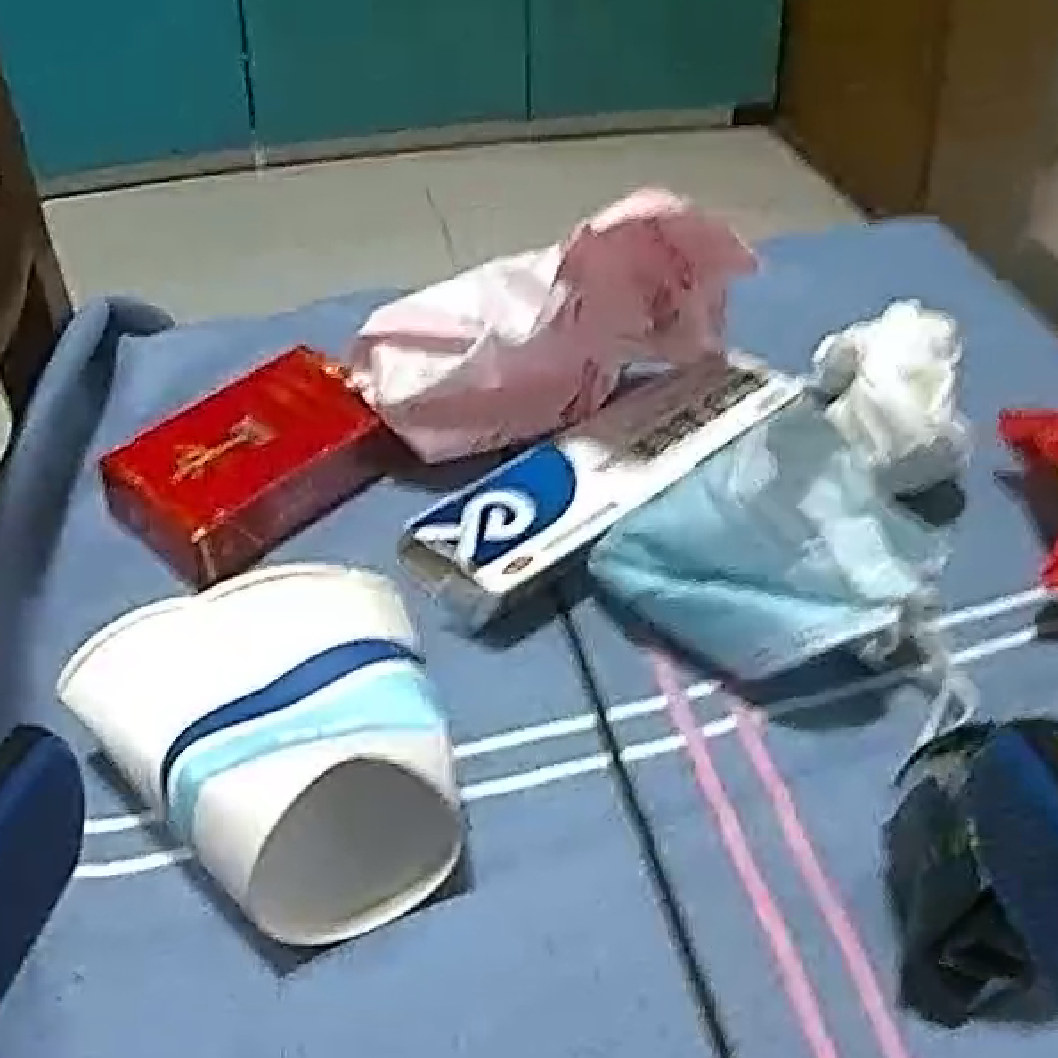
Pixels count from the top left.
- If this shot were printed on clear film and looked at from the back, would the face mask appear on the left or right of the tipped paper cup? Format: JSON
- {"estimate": "left"}
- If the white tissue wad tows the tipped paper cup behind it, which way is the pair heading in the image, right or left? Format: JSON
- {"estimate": "right"}
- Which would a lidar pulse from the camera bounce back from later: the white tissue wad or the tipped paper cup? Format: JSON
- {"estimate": "the white tissue wad"}
